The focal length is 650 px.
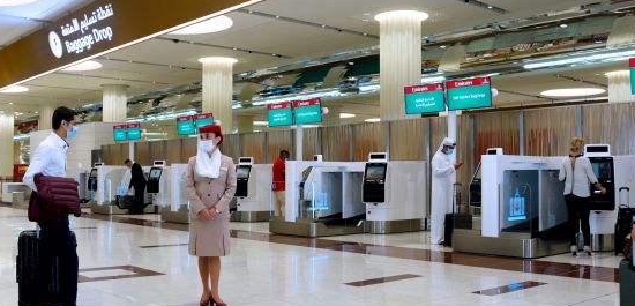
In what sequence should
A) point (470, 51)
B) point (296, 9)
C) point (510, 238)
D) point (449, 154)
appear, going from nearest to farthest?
point (510, 238)
point (449, 154)
point (296, 9)
point (470, 51)

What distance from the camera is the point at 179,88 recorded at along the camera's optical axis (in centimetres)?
2545

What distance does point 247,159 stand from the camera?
53.0ft

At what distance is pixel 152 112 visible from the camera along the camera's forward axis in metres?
26.7

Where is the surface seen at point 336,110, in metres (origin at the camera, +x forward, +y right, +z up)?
(27.56, 0.80, 1.81)

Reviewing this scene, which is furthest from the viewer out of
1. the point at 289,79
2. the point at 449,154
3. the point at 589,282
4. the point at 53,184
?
the point at 289,79

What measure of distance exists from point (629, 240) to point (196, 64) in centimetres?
1694

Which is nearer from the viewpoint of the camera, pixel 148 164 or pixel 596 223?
pixel 596 223

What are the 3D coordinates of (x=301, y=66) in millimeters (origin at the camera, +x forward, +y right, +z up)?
(20502, -496, 2726)

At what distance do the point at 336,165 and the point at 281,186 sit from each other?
6.91 ft

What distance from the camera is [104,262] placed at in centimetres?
829

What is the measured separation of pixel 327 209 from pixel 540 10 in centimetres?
652

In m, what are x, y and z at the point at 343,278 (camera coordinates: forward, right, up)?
(7.16, 0.28, -1.38)

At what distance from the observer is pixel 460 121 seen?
571 inches

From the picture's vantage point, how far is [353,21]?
14.8m

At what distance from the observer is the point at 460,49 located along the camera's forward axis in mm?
16493

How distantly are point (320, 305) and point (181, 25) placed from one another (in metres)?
6.23

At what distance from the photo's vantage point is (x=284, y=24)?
1501 centimetres

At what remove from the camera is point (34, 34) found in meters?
15.6

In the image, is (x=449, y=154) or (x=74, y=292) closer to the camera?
(x=74, y=292)

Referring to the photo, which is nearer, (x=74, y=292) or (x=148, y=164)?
(x=74, y=292)

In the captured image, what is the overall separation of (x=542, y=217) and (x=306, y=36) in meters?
8.03

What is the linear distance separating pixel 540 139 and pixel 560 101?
44.0 ft
